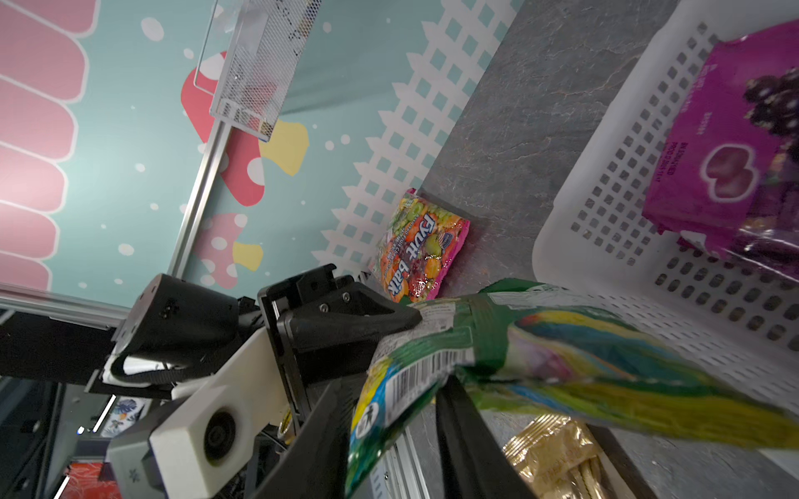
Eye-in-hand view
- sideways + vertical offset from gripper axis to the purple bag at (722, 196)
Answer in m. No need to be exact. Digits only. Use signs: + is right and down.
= (0.22, -0.03)
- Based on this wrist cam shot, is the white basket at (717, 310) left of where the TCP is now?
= Nope
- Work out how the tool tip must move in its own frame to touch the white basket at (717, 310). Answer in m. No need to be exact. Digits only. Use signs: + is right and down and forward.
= (0.25, 0.05, 0.11)
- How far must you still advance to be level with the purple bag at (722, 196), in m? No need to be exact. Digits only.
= 0.12
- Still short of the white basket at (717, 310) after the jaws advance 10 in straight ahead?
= Nope
